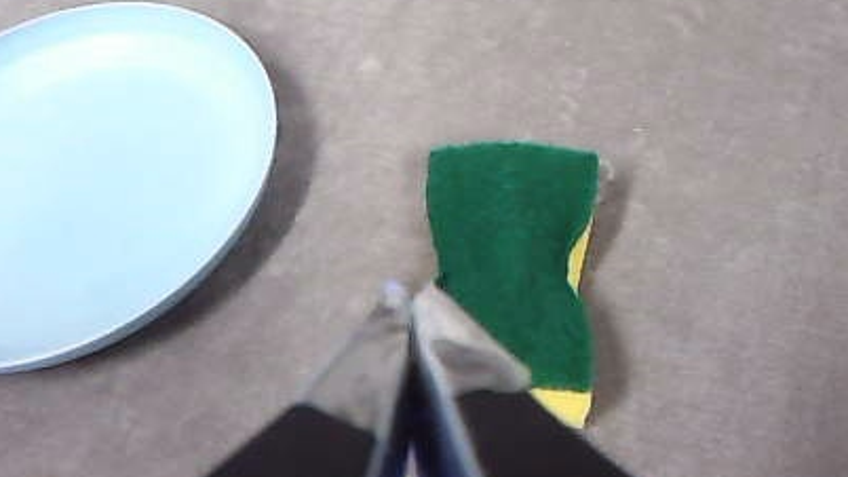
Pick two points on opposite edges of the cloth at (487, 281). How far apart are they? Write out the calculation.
Actual size ≈ 5.2 cm
Endpoints: (437, 280), (578, 283)
Apparent size = √((578 − 437)² + (283 − 280)²) = 141 px
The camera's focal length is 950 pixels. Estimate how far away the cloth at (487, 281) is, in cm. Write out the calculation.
Distance from the camera = focal length × actual size / apparent size = 950 × 5.2 / 141 = 35.0 cm
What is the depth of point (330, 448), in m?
0.088
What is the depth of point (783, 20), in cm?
43.8
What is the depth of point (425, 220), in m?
0.399
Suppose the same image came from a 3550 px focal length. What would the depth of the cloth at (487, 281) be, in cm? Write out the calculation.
Distance from the camera = focal length × actual size / apparent size = 3550 × 5.2 / 141 = 130.9 cm
